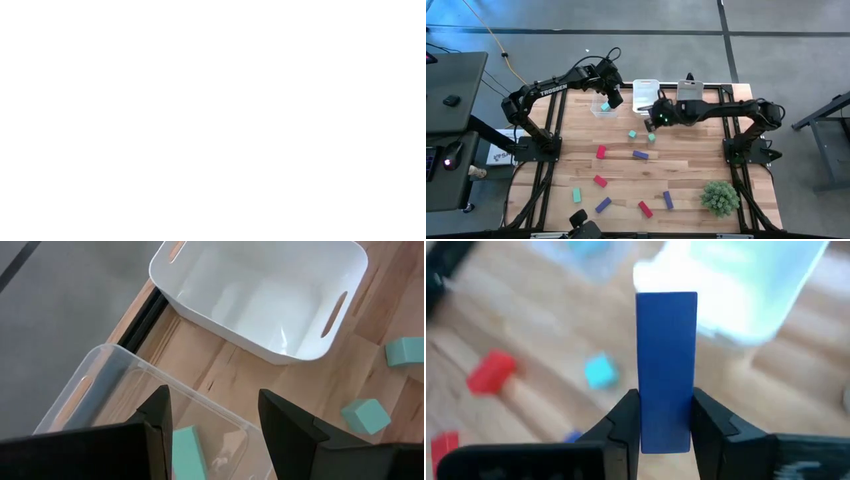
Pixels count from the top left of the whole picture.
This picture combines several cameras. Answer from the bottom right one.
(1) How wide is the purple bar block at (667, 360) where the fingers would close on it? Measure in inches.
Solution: A grasp on the purple bar block at (667, 360) requires a jaw opening of about 0.9 in.
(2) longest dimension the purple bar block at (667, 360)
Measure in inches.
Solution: The actual length of the purple bar block at (667, 360) is close to 2.9 in.
